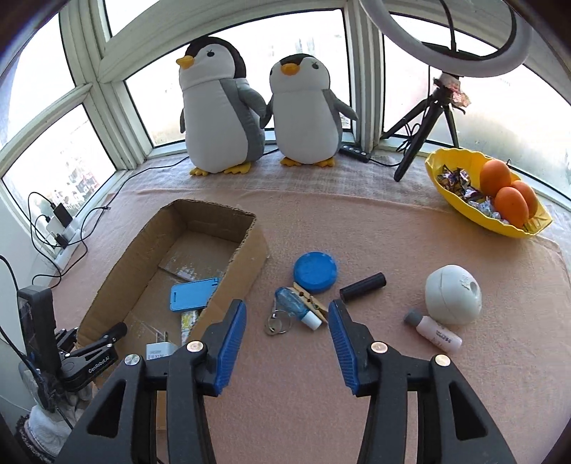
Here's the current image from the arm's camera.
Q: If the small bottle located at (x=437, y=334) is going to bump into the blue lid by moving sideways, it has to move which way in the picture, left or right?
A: Left
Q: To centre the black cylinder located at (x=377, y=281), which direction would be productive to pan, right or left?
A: Right
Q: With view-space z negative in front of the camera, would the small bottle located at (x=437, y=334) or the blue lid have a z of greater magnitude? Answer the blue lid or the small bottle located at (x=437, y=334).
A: The blue lid
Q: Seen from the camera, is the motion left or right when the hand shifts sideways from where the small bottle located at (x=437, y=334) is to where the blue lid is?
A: Left
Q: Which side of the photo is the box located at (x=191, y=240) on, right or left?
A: Left
